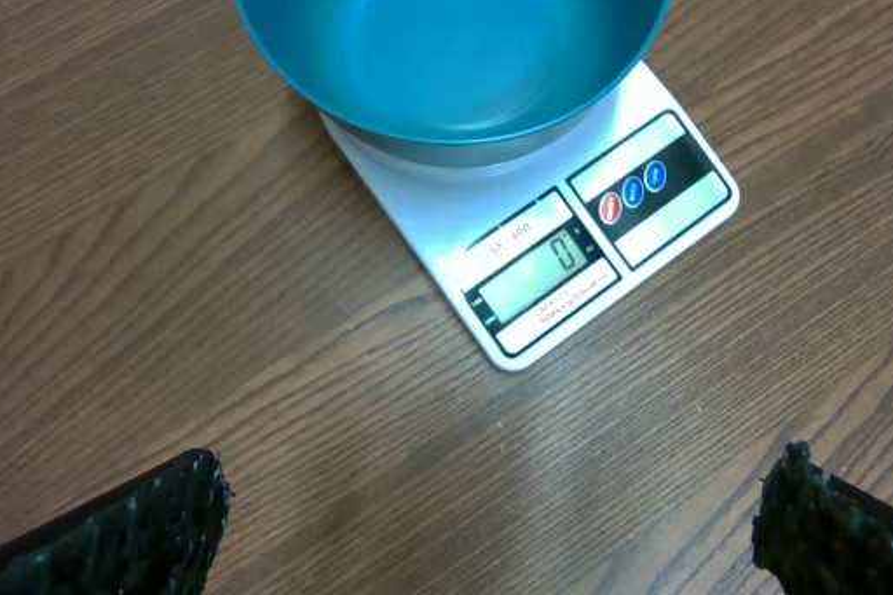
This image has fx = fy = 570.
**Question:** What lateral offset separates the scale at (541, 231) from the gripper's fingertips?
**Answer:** Taken left-right from the claw, the scale is located 19 millimetres right.

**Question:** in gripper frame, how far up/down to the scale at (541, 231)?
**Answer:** The up/down offset of the scale at (541, 231) from the tool axis, in the end effector's frame, is 26 millimetres down.

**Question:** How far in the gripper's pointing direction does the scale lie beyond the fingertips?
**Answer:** Along the gripper's pointing direction, the scale lies ahead of the fingertips by 185 millimetres.

